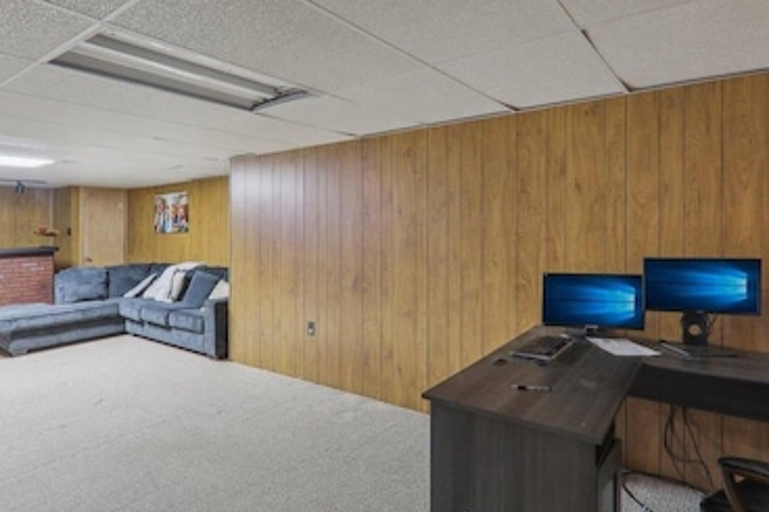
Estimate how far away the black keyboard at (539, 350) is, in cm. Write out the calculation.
Edges: (513, 357), (574, 337)
Physical span ≈ 32.0 cm
Apparent span = √((574 − 513)² + (357 − 337)²) = 64 px
Focal length ≈ 490 px
Depth = focal length × physical span ÷ apparent span = 490 × 32.0 ÷ 64 = 245.0 cm
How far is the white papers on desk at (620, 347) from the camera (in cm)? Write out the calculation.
Edges: (587, 339), (661, 353)
Physical span ≈ 38.1 cm
Apparent span = √((661 − 587)² + (353 − 339)²) = 75 px
Depth = focal length × physical span ÷ apparent span = 490 × 38.1 ÷ 75 = 248.9 cm
